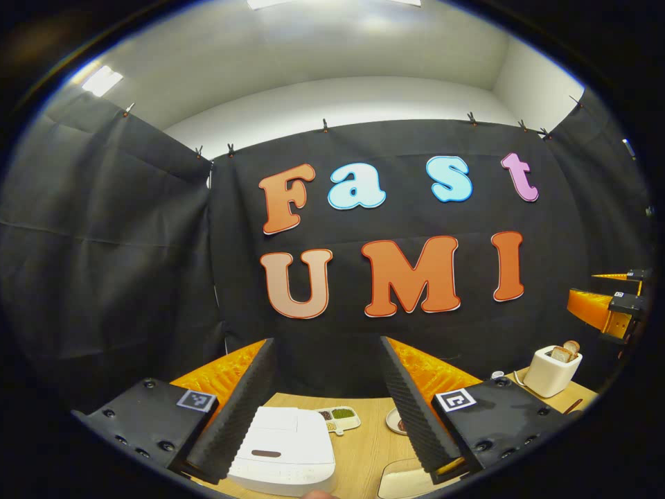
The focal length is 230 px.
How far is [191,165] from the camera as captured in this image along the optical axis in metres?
0.968

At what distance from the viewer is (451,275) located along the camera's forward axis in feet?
2.388

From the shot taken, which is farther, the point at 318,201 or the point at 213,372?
the point at 318,201

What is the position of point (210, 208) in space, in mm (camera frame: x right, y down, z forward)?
(-688, -267, 1094)

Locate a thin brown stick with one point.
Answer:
(571, 407)

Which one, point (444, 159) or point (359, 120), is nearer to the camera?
point (444, 159)

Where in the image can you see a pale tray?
(401, 481)

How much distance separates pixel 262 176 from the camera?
3.412 feet

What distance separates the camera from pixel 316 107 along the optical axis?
4.836 feet

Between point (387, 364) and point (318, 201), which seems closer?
point (387, 364)

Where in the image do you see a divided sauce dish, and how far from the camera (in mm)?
[339,416], 544 mm

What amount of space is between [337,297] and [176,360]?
74.8cm

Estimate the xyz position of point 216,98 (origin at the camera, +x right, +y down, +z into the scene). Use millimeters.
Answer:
(-1194, -1815, 1550)

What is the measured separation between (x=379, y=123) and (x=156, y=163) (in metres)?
1.096

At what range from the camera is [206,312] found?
0.892 meters

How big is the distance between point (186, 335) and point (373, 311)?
79.2cm

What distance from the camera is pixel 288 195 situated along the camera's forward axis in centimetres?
96.8

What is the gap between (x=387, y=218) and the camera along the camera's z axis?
828mm

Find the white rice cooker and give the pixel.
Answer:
(283, 450)

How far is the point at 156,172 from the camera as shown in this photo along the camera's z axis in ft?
2.324

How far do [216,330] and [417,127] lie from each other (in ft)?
4.908
